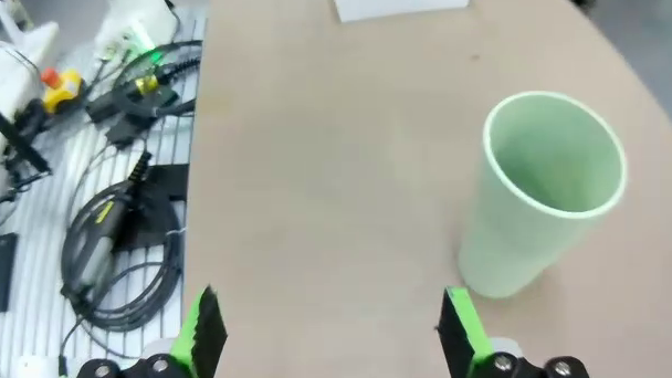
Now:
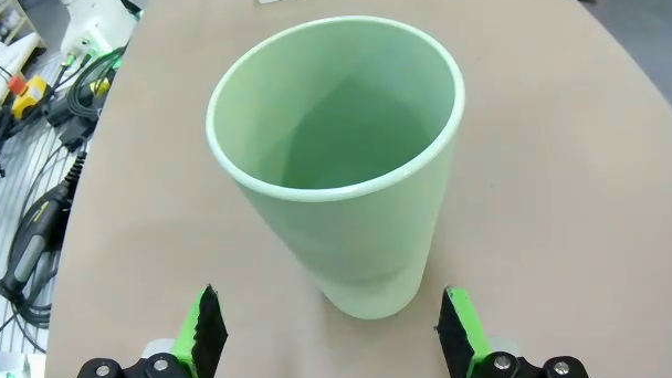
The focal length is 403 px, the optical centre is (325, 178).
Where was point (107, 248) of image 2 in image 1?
[242, 252]
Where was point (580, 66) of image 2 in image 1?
[617, 103]
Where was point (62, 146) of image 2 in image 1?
[110, 144]
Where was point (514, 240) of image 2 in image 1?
[585, 239]
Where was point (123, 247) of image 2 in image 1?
[261, 251]
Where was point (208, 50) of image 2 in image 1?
[300, 63]
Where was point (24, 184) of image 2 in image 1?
[67, 182]
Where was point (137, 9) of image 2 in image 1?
[171, 4]
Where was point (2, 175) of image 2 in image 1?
[49, 173]
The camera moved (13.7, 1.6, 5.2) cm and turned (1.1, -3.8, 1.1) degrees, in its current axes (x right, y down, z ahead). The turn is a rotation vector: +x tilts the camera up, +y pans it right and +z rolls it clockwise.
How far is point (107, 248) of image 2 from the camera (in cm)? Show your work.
Match in image 1: (242, 252)
Lens distortion: too large to triangulate
Depth ≈ 30.8 cm
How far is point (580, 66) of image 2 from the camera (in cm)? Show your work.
Match in image 1: (617, 103)
Lens distortion: too large to triangulate
Depth ≈ 32.6 cm
